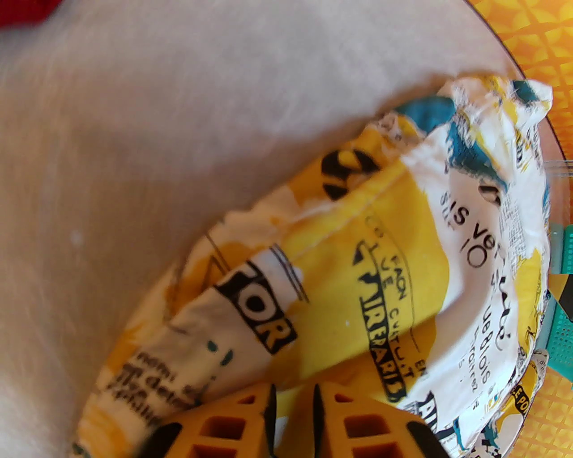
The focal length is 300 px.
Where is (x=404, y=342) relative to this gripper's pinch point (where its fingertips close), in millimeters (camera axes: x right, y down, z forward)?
(48, -8, 5)

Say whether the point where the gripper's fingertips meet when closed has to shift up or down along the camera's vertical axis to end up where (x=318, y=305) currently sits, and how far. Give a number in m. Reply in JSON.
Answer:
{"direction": "up", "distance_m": 0.027}

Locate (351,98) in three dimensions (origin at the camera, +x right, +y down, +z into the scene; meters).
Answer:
(0.026, -0.054, 0.106)

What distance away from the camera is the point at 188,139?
0.261ft

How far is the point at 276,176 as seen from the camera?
0.093 m

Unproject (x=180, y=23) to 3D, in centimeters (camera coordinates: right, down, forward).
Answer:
(-3.4, -7.0, 7.3)

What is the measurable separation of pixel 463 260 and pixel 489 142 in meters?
0.082

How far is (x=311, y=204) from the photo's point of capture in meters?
0.089

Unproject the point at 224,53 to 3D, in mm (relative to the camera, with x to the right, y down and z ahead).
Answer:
(-20, -59, 81)

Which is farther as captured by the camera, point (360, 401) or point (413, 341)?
point (413, 341)

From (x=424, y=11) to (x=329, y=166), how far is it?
0.148 meters

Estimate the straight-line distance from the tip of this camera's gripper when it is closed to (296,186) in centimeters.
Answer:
6.2

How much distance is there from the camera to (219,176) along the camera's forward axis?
0.278 feet

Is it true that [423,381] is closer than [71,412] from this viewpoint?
No

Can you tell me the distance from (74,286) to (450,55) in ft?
0.740

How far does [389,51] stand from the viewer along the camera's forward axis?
11.5 cm

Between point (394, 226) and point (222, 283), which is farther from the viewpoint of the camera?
point (394, 226)

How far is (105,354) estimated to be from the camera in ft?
0.232

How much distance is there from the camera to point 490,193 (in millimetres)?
129

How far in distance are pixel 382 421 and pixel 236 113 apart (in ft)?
0.319

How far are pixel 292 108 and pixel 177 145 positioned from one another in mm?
40

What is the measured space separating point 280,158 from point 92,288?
70 mm

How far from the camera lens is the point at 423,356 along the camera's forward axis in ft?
0.322

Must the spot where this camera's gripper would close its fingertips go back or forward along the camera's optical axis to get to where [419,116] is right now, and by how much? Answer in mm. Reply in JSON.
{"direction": "forward", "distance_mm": 20}

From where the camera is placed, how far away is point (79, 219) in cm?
6.6
